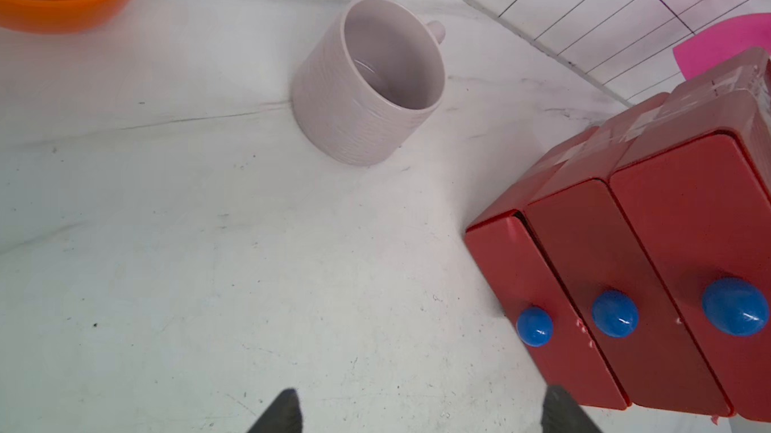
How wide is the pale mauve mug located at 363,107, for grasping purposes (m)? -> 0.087 m
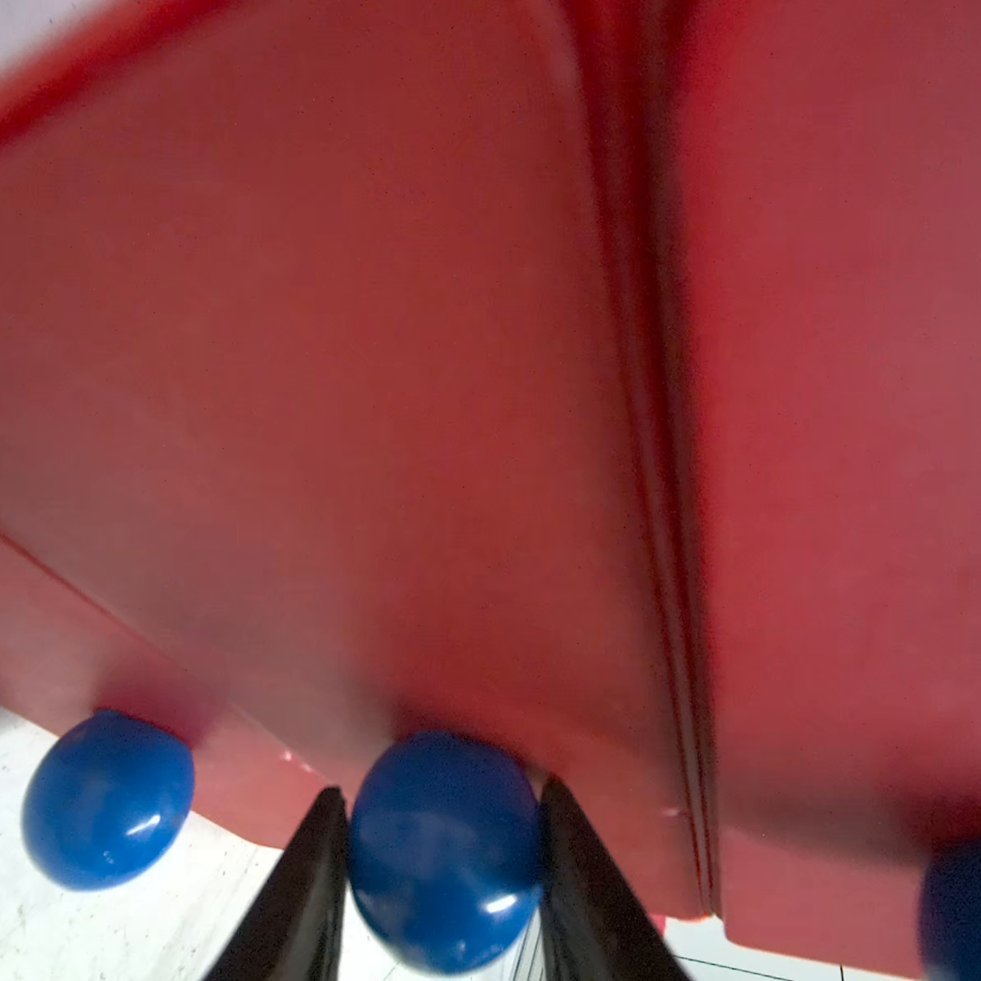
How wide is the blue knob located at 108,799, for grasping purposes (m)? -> 0.029 m
